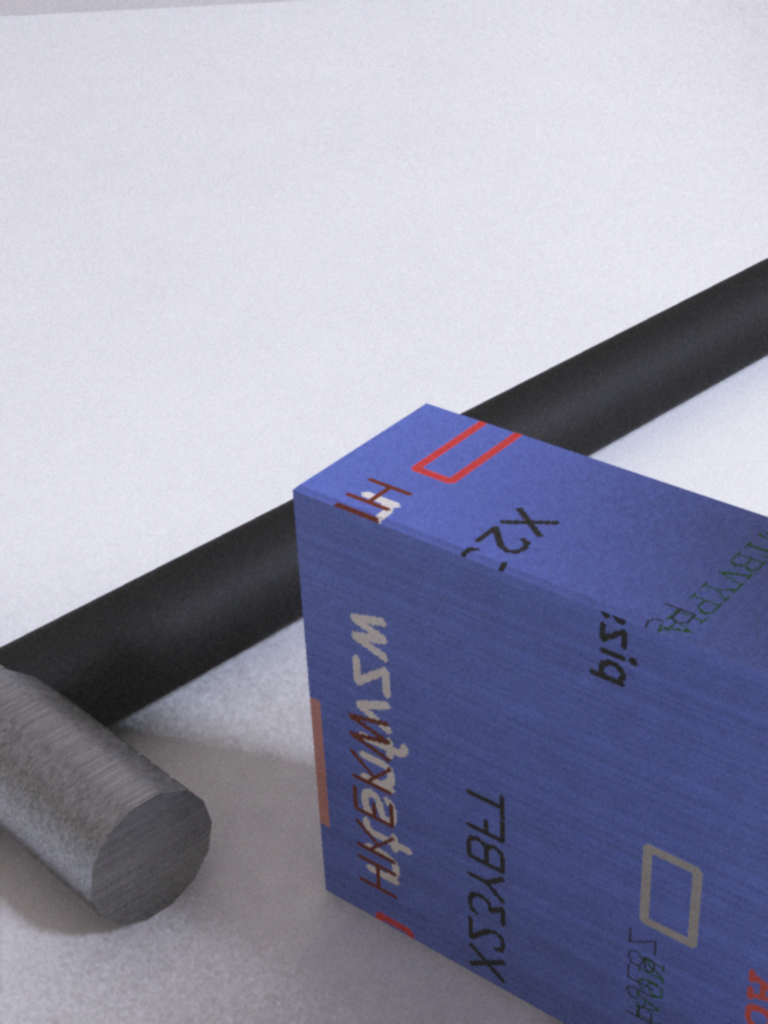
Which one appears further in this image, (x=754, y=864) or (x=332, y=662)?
(x=332, y=662)

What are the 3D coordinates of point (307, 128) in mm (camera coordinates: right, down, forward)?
(-31, -156, 673)

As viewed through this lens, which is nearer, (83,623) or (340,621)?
(340,621)

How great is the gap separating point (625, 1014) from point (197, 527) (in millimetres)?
190

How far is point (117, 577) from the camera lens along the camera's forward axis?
398mm

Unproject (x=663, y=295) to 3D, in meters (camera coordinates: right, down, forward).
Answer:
(0.088, -0.068, 0.522)

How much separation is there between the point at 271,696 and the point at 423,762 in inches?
3.62

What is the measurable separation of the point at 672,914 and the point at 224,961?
0.087 m

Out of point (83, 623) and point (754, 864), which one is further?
point (83, 623)

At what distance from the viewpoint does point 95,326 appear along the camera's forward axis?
0.520 metres

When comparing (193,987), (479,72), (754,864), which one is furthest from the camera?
(479,72)

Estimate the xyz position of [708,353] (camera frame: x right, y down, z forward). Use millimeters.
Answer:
(87, -43, 447)

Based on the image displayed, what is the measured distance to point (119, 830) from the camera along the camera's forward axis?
0.288m

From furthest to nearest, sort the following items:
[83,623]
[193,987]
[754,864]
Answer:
[83,623] → [193,987] → [754,864]

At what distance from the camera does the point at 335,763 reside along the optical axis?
0.286 m

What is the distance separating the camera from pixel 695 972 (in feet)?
0.819

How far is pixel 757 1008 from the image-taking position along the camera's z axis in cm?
24.4

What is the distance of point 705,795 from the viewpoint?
0.232m

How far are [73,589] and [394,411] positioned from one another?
11.3cm

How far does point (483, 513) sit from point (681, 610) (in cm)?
3.7

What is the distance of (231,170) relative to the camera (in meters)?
0.635

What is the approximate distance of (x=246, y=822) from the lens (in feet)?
1.059

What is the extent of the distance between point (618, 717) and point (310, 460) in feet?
0.713
